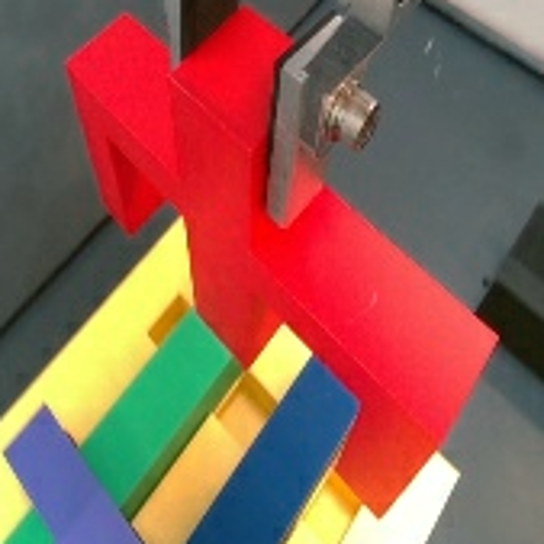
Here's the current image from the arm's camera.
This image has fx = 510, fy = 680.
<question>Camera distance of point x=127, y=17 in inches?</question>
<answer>8 in</answer>
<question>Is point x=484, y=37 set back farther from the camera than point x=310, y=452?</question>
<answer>Yep</answer>
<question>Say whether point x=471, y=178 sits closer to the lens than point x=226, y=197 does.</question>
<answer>Nope</answer>
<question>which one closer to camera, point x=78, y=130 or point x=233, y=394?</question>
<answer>Point x=233, y=394</answer>
